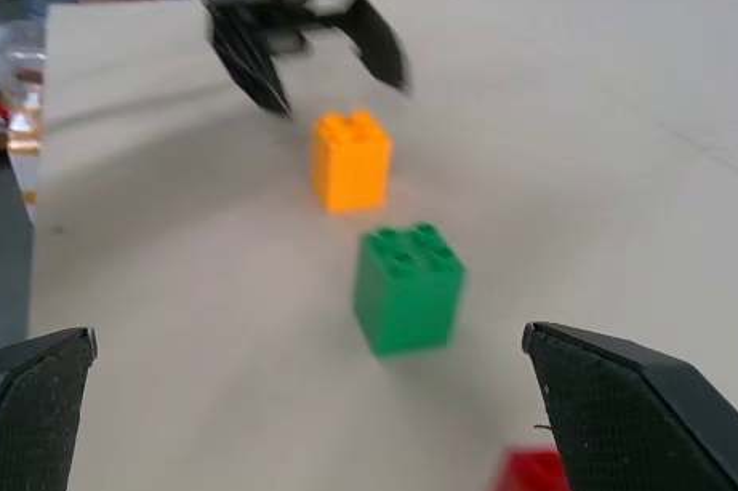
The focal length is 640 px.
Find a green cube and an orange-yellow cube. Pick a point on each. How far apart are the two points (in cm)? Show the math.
Green cube: pixel (412, 277), depth ≈ 22.2 cm
Orange-yellow cube: pixel (351, 146), depth ≈ 29.8 cm
Offset in the image plane ≈ 6.5 cm
Depth offset = 29.8 - 22.2 = 7.6 cm
Distance = √(offset in the image plane² + depth offset²) = √(6.5² + 7.6²) = 10.0 cm
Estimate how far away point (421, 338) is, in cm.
24.1
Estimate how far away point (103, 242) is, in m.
0.300
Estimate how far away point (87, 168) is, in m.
0.353
